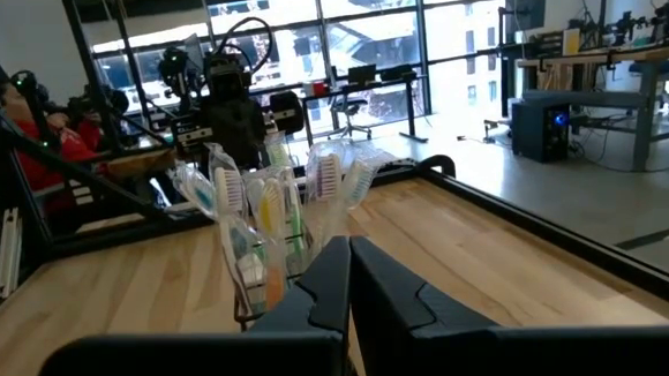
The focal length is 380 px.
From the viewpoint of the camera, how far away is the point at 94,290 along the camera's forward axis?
51.0cm

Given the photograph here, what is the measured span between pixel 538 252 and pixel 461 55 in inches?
189.80

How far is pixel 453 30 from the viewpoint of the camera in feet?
15.275

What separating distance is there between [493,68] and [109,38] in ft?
14.000

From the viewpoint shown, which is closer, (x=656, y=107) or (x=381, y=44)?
(x=656, y=107)

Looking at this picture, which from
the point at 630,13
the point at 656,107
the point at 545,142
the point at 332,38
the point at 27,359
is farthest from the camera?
the point at 332,38

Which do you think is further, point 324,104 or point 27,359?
point 324,104

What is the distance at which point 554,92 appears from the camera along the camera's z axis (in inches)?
125.77

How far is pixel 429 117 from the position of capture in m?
4.808

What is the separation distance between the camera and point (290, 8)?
432.5cm

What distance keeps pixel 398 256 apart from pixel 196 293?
26.3cm

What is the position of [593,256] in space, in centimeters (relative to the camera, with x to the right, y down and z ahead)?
(28.1, 7.5, 41.5)

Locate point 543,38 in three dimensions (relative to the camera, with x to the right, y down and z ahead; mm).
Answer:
(1911, -1365, 3491)

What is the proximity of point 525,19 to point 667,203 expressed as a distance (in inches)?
90.90

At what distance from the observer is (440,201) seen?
2.124 feet

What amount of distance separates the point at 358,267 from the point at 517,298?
0.346 metres

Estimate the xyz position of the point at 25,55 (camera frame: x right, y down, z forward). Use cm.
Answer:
(-282.4, -120.9, 329.0)

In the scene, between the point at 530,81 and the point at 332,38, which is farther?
the point at 332,38

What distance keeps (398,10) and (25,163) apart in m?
4.688

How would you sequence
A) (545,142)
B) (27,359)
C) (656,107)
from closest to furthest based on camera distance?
(27,359), (656,107), (545,142)

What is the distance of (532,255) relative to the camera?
448 mm

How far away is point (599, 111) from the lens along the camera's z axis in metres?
3.200

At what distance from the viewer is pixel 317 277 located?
7.8cm
